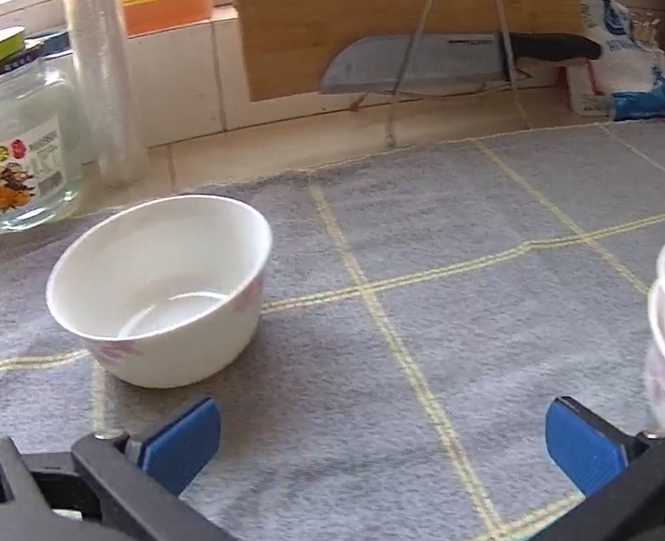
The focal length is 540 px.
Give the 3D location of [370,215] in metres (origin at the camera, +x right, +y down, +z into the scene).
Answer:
(0.025, -0.037, 0.356)

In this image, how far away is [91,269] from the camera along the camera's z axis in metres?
0.254

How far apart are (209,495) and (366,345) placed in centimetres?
10.7

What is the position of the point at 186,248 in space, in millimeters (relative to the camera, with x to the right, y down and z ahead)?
(-78, -12, 282)

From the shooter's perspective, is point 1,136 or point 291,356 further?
point 1,136

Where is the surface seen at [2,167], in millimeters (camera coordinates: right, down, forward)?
(-239, -73, 330)

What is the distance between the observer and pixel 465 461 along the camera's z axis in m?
0.204

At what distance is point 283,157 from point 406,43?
139mm

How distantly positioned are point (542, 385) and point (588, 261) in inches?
4.37

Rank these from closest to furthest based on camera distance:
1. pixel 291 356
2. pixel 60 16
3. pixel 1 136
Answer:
pixel 291 356
pixel 1 136
pixel 60 16

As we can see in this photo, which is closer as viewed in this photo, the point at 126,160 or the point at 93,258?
the point at 93,258

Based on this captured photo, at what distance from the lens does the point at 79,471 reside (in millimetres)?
89

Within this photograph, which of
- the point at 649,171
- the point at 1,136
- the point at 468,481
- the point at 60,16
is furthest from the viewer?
the point at 60,16

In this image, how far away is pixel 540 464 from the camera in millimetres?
198

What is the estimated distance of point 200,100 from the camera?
1.540ft

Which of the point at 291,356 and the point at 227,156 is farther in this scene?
the point at 227,156

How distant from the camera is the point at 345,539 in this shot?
0.180 metres

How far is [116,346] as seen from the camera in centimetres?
20.0

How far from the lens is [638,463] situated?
0.258 feet

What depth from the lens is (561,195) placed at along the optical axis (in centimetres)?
37.1

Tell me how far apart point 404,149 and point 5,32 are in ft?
1.119

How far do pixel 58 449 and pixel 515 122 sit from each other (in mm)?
460

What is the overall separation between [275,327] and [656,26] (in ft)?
1.908
